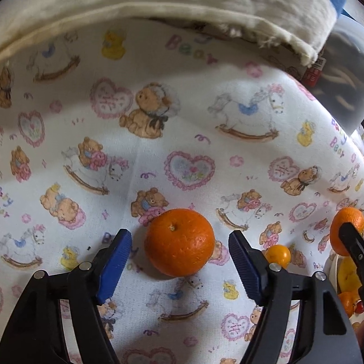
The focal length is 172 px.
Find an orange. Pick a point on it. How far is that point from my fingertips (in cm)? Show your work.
Where the fingertips would meet: pixel (178, 231), depth: about 13.1 cm
Orange: pixel (179, 242), depth: about 10.0 cm
Ahead = object depth - fingertip depth = 10.0 - 13.1 = -3.1 cm
Right of the fingertips: about 0.1 cm
Down from the fingertips: about -0.1 cm
Straight-line distance = sqrt(ahead^2 + right^2 + down^2) = sqrt((-3.1)^2 + 0.1^2 + (-0.1)^2) = 3.1 cm
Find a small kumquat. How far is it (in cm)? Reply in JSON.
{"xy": [278, 255], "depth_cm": 13.6}
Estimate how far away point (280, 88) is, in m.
0.075
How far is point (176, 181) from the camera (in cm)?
12.8
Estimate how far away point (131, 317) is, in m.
0.090
